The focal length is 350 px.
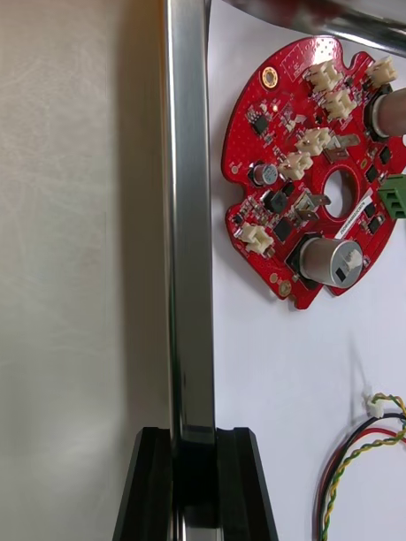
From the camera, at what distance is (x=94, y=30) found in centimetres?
10.0

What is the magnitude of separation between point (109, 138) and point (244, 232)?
0.182 ft

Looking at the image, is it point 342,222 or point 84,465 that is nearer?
point 84,465

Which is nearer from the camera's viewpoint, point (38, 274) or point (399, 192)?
point (38, 274)

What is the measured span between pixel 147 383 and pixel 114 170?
0.069 m

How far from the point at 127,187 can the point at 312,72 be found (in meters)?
0.085

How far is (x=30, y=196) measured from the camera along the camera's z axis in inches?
3.73

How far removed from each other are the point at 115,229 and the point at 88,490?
0.081 m

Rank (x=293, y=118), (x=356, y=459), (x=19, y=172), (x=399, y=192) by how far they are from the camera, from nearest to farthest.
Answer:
1. (x=19, y=172)
2. (x=293, y=118)
3. (x=399, y=192)
4. (x=356, y=459)

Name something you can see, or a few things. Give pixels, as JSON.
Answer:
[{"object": "circuit board", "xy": [312, 163]}]

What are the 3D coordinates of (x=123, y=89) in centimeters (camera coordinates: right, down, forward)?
(-2.4, -5.5, 10.5)

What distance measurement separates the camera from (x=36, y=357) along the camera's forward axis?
0.098 m

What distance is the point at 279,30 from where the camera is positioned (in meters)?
0.134

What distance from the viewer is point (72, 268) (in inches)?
3.98

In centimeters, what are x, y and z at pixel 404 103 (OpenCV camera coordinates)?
(7.8, -6.5, 13.5)

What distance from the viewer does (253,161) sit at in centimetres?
12.5

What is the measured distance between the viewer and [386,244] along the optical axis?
16.4cm

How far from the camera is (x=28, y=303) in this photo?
97 millimetres
